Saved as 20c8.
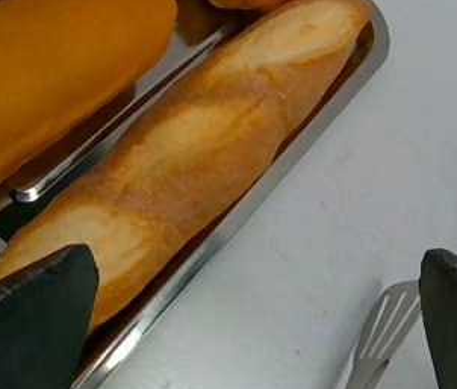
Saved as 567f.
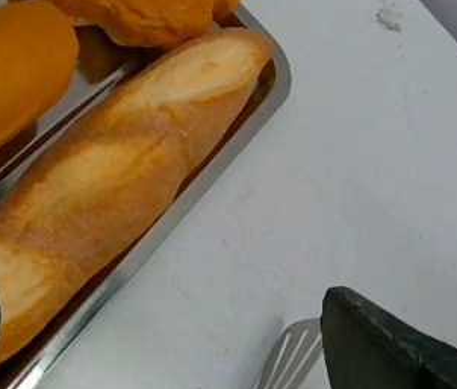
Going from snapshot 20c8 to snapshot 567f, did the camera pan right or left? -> Right
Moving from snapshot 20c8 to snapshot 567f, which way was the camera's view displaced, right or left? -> Right
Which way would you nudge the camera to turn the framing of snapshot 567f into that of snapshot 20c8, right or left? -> Left
